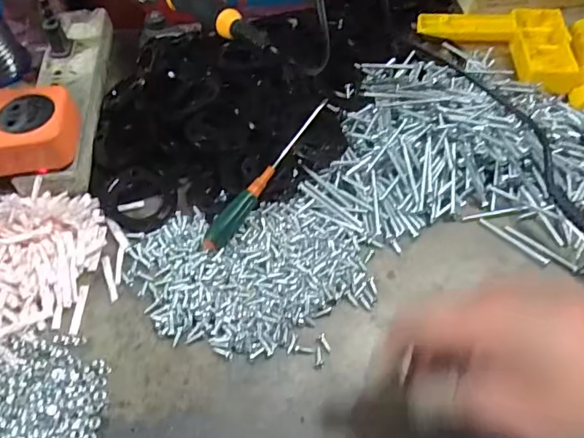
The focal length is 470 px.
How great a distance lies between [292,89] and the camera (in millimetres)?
416

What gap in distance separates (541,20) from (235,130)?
1.213 ft

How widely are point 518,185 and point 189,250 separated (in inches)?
10.49

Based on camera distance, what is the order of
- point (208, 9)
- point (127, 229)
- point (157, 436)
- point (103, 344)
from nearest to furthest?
point (157, 436) → point (103, 344) → point (127, 229) → point (208, 9)

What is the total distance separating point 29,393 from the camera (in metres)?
0.286

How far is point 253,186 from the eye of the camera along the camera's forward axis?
1.152 feet

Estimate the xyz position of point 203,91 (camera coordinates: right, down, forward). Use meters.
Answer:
(-0.075, -0.108, 0.397)

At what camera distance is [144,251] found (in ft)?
1.138

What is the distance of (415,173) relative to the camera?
0.384m

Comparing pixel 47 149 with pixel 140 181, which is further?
pixel 140 181

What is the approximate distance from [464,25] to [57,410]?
51.1 centimetres

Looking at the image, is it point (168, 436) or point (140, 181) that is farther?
point (140, 181)

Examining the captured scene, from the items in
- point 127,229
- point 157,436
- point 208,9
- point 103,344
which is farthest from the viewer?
point 208,9

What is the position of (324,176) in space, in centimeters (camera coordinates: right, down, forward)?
(2.6, -3.4, 38.3)

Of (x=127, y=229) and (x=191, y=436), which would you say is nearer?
(x=191, y=436)

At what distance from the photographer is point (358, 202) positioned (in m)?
0.381

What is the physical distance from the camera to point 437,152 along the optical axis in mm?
383

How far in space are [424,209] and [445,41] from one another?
0.221 m

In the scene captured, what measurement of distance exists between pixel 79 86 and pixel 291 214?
0.219m

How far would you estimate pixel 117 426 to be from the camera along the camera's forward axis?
0.931 feet

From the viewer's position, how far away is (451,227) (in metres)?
0.379

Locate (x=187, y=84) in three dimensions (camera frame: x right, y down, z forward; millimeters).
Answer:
(-90, -116, 403)

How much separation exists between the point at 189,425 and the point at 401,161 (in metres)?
0.248
